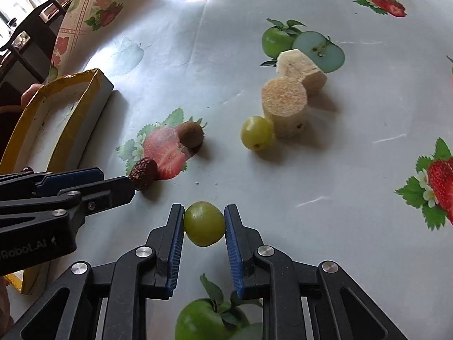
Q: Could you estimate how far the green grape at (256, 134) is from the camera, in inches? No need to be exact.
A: 6 inches
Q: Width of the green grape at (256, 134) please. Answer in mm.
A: 23 millimeters
